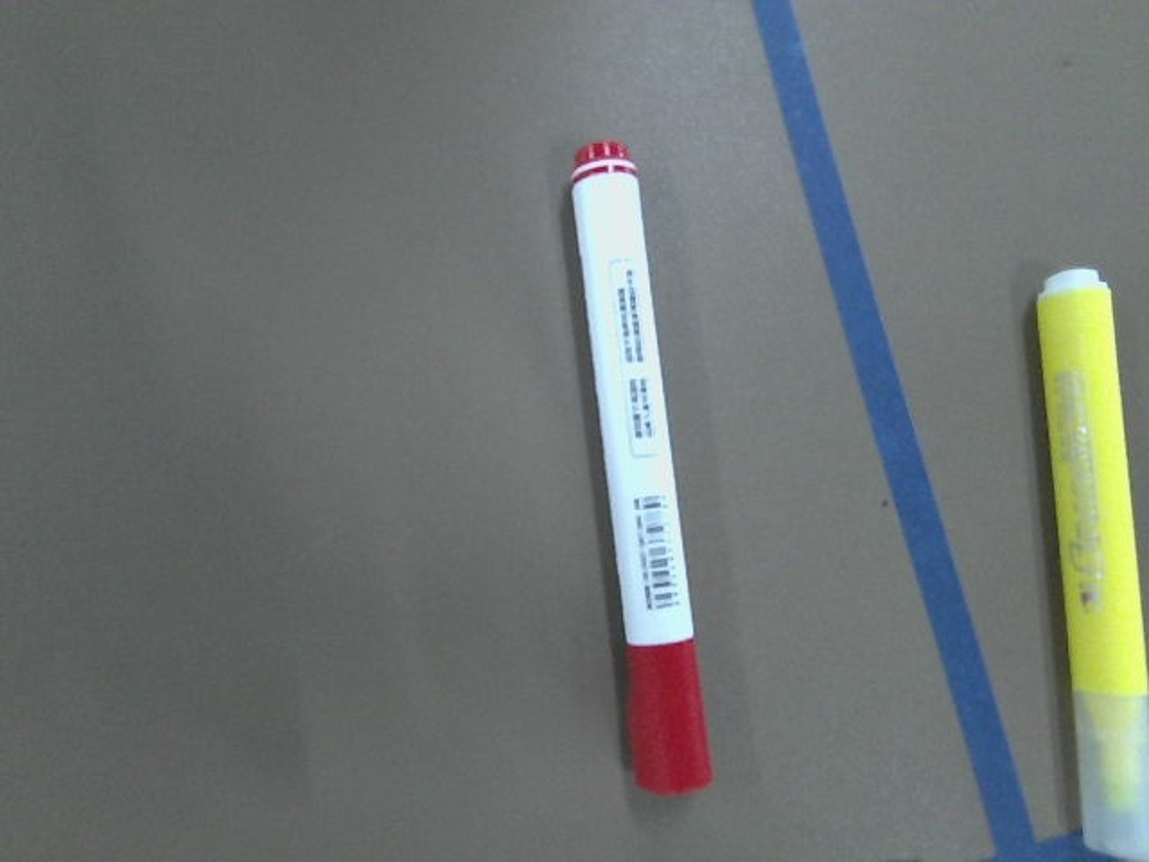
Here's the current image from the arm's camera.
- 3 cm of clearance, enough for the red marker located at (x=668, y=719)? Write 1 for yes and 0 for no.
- 1
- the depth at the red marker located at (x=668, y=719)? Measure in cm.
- Its depth is about 20.3 cm.
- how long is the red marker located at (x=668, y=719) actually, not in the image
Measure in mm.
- Approximately 156 mm.
